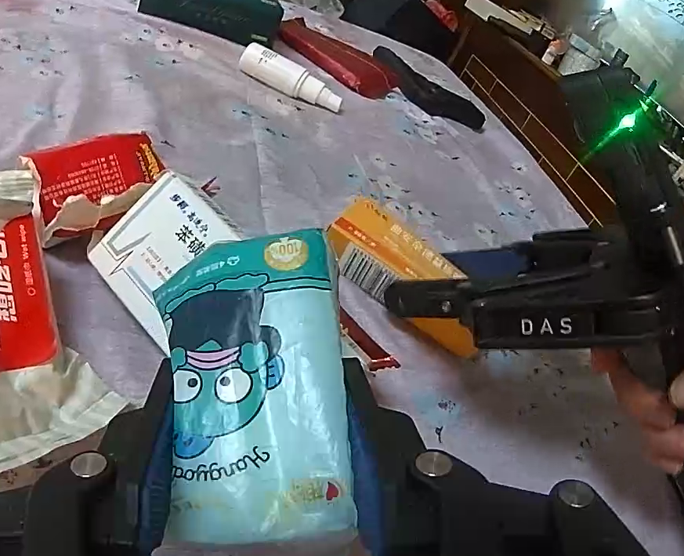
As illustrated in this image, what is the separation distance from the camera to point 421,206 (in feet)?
1.202

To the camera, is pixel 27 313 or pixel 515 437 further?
pixel 515 437

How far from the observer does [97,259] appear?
17.7cm

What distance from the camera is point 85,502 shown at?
65 millimetres

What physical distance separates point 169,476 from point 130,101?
0.905 ft

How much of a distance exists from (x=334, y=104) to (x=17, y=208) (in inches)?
12.25

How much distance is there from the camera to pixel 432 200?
38.1cm

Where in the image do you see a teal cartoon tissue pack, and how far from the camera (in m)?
[258,377], 0.099 m

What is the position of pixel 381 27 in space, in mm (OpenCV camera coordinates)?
(138, -729, 1285)

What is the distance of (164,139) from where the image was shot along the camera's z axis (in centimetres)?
27.4

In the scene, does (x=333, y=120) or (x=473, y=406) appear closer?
(x=473, y=406)

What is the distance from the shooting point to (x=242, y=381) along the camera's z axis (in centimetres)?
9.9

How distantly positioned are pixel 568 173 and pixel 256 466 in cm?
102.6

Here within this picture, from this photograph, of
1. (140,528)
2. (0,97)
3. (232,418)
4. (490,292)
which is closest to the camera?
(140,528)

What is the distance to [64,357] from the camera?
0.147 meters

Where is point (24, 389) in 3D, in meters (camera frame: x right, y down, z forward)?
(-0.100, 0.038, 0.127)

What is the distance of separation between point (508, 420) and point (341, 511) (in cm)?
18.4

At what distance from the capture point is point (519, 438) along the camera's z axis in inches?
9.46
